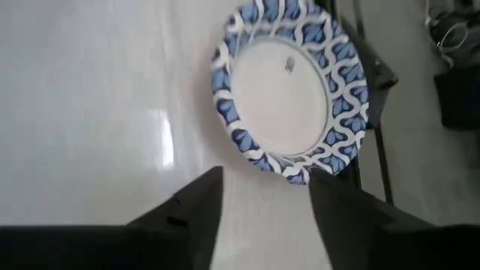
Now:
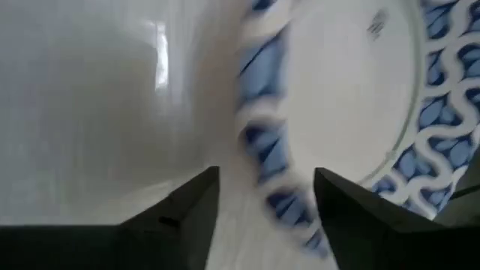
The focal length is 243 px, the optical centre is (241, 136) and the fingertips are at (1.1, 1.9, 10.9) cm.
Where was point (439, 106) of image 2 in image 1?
[340, 102]
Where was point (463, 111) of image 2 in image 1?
[352, 101]
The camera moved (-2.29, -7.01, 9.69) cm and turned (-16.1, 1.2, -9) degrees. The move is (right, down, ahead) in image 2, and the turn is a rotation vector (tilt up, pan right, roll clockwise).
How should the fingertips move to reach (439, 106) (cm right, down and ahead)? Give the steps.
In image 1: (340, 102)
Lens distortion: small
With the camera's turn undone = (340, 102) rotated by (16.1, -1.2, 9) degrees = (351, 46)
Disparity in x = 351 − 439 = -88 px
Pixels from centre = 351 − 241 = 110 px
Depth = (focal length × move right − pixels from centre × move ahead) / disparity = (243 × (-2.29) − 110 × 9.69) / (-88) = (-556.47 − 1065.9) / (-88) = -1622.37 / (-88) = 18.4 cm
Right of the camera ≈ 15.2 cm
Down from the camera ≈ -2.3 cm
From the fingertips = (right, down, depth) − fingertips = (15.2, -2.3, 18.4) − (1.1, 1.9, 10.9) = (14.1, -4.2, 7.5) cm
Is that point where the fingertips would close? no
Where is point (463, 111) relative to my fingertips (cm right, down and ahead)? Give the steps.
In image 1: (352, 101)
Lens distortion: small
With the camera's turn undone = (352, 101) rotated by (16.1, -1.2, 9) degrees = (364, 47)
Disparity in x = 364 − 463 = -99 px
Pixels from centre = 364 − 241 = 123 px
Depth = (focal length × move right − pixels from centre × move ahead) / disparity = (243 × (-2.29) − 123 × 9.69) / (-99) = (-556.47 − 1191.87) / (-99) = -1748.34 / (-99) = 17.7 cm
Right of the camera ≈ 16.4 cm
Down from the camera ≈ -1.8 cm
From the fingertips = (right, down, depth) − fingertips = (16.4, -1.8, 17.7) − (1.1, 1.9, 10.9) = (15.3, -3.7, 6.8) cm
Is that point where the fingertips would close? no
